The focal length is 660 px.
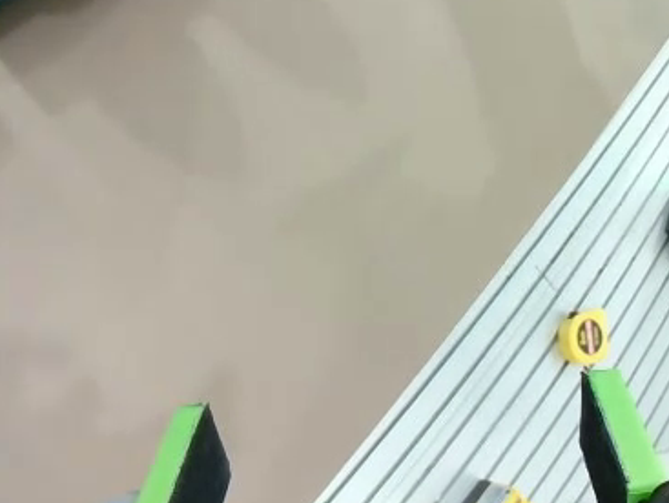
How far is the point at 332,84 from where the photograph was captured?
18.87 inches

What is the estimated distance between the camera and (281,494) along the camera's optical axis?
42.3cm

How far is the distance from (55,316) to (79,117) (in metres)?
0.128

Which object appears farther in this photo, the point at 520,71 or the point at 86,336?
the point at 520,71

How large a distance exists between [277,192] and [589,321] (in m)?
0.419

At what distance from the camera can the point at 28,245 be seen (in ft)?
1.257

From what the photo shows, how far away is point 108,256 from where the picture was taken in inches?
15.85

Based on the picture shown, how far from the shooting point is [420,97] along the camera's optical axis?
0.508m

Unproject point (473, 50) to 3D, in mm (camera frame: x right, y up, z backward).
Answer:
(116, 170, -534)

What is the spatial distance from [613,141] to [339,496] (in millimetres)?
538

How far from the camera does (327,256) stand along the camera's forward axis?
1.509ft

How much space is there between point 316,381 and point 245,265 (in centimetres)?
9.2

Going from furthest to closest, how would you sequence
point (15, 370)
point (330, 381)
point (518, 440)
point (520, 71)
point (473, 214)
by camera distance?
1. point (518, 440)
2. point (520, 71)
3. point (473, 214)
4. point (330, 381)
5. point (15, 370)

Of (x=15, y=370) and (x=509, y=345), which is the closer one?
(x=15, y=370)

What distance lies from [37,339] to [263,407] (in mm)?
152

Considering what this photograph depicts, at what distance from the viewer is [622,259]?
0.755 m

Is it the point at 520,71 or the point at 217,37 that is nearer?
the point at 217,37

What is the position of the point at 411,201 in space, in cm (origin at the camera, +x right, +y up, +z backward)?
(5.7, 3.7, -49.2)

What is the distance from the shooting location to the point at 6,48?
1.276 ft

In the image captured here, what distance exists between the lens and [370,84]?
0.491 metres

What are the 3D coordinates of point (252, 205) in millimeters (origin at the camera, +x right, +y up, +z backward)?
(-56, 31, -444)

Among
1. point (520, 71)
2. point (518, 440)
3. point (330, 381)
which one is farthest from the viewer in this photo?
point (518, 440)

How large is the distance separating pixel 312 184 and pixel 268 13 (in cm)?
13.3
